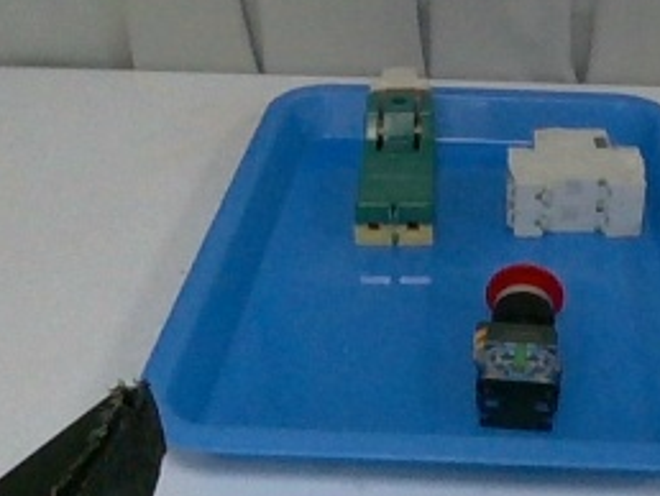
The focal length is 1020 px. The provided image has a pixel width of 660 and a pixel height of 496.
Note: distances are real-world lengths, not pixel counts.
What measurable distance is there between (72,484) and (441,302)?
0.456 metres

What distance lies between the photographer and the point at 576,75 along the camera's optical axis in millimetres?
706

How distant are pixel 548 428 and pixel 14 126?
454 mm

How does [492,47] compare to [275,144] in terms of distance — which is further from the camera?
[492,47]

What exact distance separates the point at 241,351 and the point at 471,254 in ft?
0.468

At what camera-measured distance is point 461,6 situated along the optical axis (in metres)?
0.682

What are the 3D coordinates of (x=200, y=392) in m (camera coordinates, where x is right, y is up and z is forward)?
(-0.056, -0.064, 0.474)

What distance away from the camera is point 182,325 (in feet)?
1.561

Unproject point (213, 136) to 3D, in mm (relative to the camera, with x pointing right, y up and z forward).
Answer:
(-77, 76, 702)

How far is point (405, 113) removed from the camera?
616 mm

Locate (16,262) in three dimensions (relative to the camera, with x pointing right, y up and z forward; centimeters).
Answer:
(-17.1, -0.7, 59.3)

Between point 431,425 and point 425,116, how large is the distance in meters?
0.219

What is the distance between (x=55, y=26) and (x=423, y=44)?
0.262m

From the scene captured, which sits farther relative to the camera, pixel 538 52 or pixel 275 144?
pixel 538 52

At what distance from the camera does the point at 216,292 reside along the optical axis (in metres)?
0.503

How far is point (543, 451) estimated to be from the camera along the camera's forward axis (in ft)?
1.338

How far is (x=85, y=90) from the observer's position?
77.2 cm

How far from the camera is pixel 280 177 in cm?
61.7

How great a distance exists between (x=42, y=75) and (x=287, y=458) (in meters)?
0.473

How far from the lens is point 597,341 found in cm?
50.0
